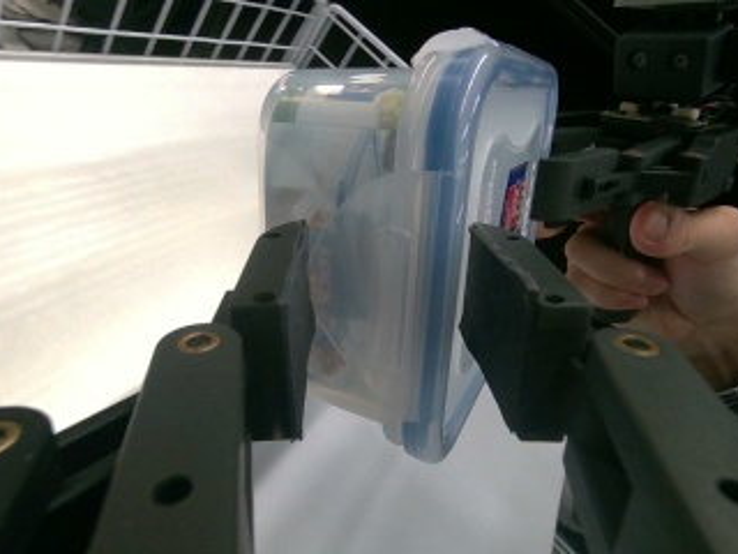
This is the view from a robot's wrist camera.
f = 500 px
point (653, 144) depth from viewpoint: 21 centimeters
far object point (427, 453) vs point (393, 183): point (427, 453)
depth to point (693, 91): 23 centimeters
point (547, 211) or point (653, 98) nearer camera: point (547, 211)
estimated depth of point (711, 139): 21 centimeters
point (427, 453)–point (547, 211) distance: 10 centimeters
